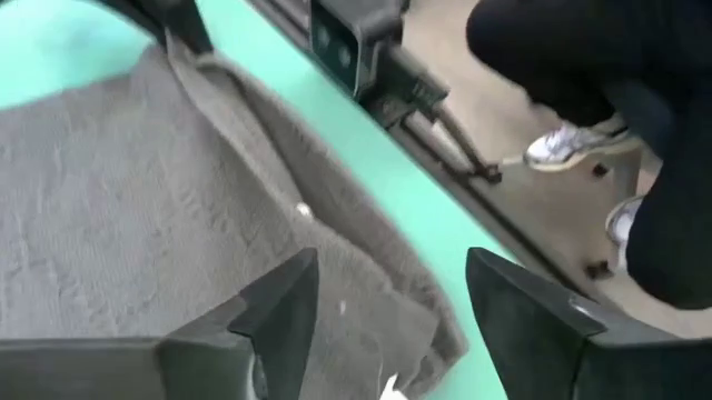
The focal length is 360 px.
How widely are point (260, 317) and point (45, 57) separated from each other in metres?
0.265

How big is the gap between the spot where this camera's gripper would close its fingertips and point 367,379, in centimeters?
6.9

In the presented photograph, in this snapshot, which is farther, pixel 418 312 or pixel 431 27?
pixel 431 27

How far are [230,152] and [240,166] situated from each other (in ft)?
0.036

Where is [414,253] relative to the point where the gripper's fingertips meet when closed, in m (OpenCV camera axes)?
(0.015, 0.004, 0.055)

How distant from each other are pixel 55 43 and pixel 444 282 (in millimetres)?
281

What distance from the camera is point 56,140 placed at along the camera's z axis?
198mm

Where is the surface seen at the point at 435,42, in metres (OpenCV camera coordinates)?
(0.272, -0.573, 1.278)

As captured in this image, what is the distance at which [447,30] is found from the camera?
1.308m

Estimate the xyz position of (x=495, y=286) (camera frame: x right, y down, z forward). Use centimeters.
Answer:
(3.3, 2.0, 8.7)

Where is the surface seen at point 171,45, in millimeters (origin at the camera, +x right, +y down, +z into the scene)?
(-110, -93, 209)

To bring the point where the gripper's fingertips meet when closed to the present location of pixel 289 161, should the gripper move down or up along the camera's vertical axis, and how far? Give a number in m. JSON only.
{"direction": "up", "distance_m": 0.041}

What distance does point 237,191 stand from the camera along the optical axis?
0.186 metres

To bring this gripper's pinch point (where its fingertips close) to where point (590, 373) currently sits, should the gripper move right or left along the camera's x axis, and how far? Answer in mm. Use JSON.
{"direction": "right", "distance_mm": 27}

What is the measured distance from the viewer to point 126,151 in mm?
198

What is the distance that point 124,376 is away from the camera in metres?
0.036

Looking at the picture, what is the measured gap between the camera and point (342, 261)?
0.161 meters

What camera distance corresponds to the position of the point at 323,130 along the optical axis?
20.4cm

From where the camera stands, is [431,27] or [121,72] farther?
[431,27]

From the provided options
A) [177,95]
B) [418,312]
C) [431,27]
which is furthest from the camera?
[431,27]

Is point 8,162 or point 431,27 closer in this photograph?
point 8,162

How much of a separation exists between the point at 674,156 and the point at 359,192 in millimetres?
581

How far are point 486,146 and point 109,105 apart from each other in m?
1.003

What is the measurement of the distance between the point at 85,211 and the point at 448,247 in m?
0.184

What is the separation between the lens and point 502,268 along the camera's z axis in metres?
0.089

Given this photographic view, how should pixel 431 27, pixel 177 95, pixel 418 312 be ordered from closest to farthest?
pixel 418 312 < pixel 177 95 < pixel 431 27

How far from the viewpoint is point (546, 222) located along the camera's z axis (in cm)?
94.0
